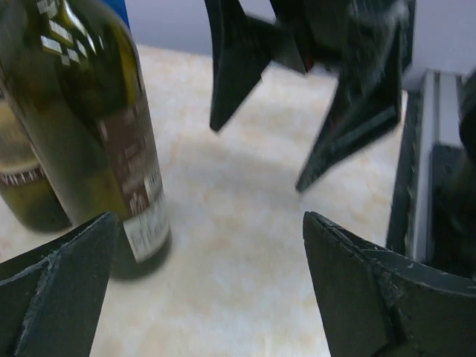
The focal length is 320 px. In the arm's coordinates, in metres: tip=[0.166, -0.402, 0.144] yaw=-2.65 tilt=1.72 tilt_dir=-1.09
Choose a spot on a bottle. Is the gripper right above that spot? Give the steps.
Bottle: at (65, 52)
Where the gripper would land: (219, 339)
Offset right in the picture ≈ -0.063 m
Offset up in the picture ≈ 0.048 m
Picture right, in the arm's axes = (cos(yaw), sin(yaw)) = (cos(-2.65), sin(-2.65)) = (-0.882, -0.472)
Picture up, in the arm's axes = (-sin(yaw), cos(yaw)) = (0.472, -0.882)
Move = offset right · picture right + offset up · picture up = -0.063 · (-0.882, -0.472) + 0.048 · (0.472, -0.882) = (0.078, -0.013) m
New position = tip + move = (0.166, -0.402) + (0.078, -0.013) = (0.244, -0.415) m
Length of the move = √(0.078² + (-0.013)²) = 0.079 m
Lined up (within 0.02 m)? 0.079 ≥ 0.02, so no
